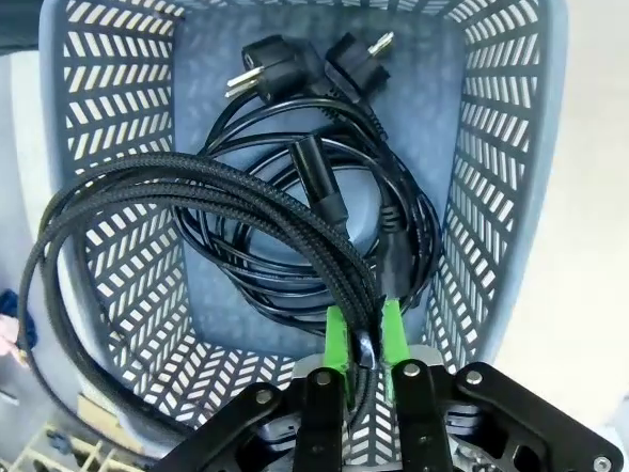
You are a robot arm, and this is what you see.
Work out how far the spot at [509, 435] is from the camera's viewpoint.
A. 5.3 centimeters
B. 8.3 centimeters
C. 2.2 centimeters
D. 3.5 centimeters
B
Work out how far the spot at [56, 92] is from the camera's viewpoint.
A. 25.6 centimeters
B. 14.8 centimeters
B
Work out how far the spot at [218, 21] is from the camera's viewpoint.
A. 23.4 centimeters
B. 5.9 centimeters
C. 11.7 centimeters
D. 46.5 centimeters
A
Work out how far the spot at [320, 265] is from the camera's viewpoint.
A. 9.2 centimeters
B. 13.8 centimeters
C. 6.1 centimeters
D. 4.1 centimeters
B
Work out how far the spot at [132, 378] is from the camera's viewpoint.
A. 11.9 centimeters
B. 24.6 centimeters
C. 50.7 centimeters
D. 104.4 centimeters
B
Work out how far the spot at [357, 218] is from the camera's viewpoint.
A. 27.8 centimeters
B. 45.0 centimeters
A
